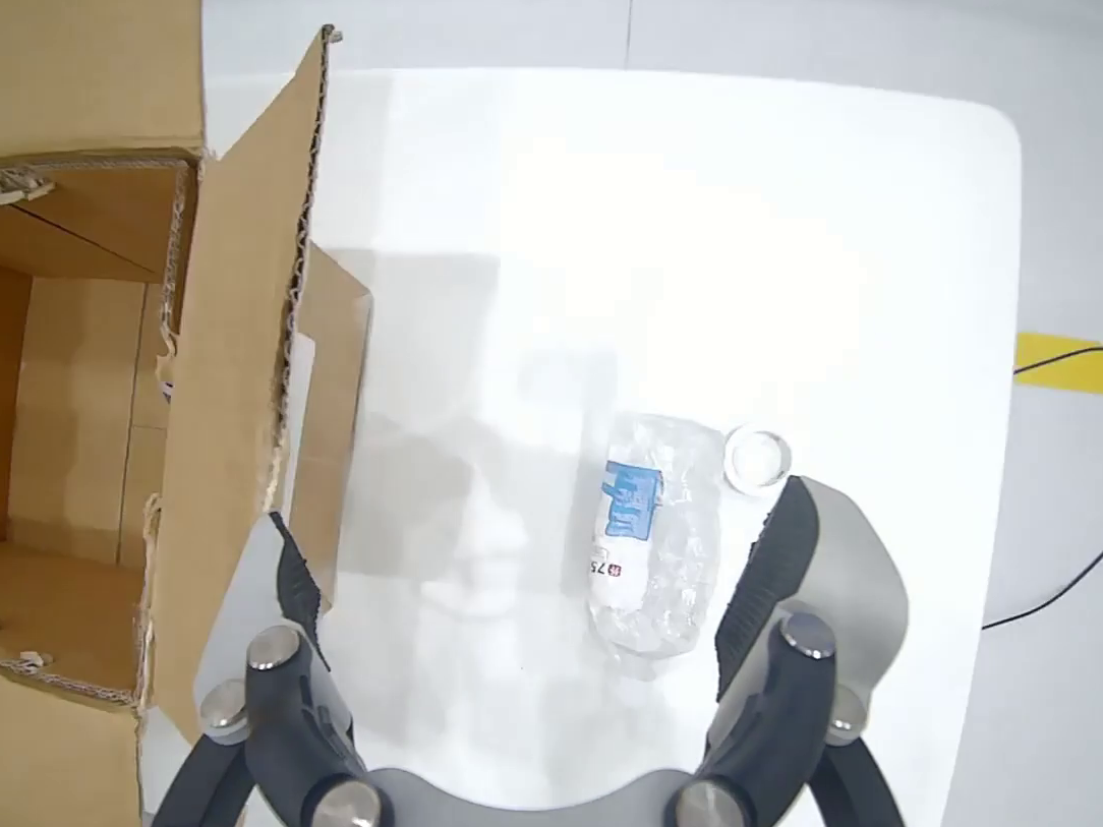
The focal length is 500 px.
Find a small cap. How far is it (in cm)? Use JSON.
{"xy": [758, 458], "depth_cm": 32.8}
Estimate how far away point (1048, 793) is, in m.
0.829
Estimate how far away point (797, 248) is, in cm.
32.6
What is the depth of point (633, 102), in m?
0.332
